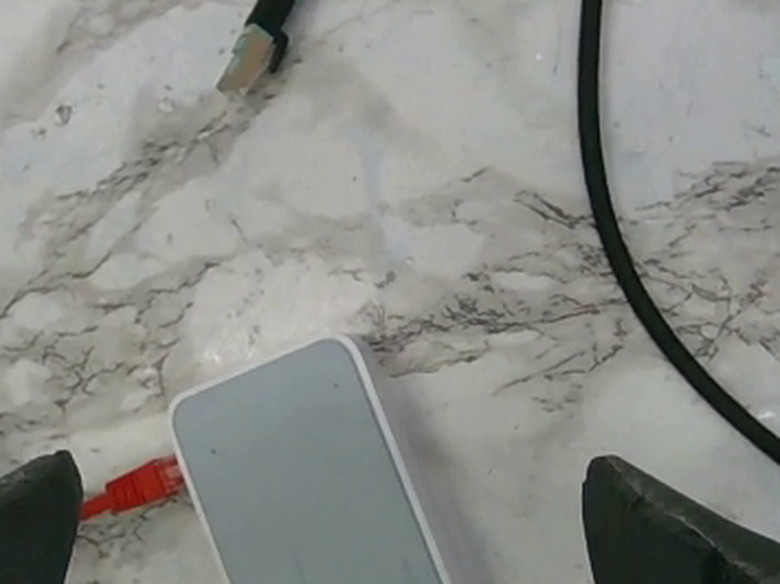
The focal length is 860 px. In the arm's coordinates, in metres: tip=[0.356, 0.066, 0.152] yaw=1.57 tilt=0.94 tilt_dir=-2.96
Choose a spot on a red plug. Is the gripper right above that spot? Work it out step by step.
Red plug: at (157, 481)
Spot straight below the gripper: (448, 445)
Gap right in the image ~ -0.096 m
Gap up in the image ~ -0.011 m
Image right, in the arm's axes = (cos(yaw), sin(yaw)) = (cos(1.57), sin(1.57)) = (0.001, 1.000)
Image up, in the arm's axes = (-sin(yaw), cos(yaw)) = (-1.000, 0.001)
Move = gap right * image right + gap up * image up = -0.096 * (0.001, 1.000) + (-0.011) * (-1.000, 0.001) = (0.011, -0.096) m
Target = tip + move = (0.356, 0.066) + (0.011, -0.096) = (0.367, -0.030) m
Distance to move = sqrt(0.011**2 + (-0.096)**2) = 0.097 m
Lined up (within 0.02 m)? 0.097 >= 0.02, so no
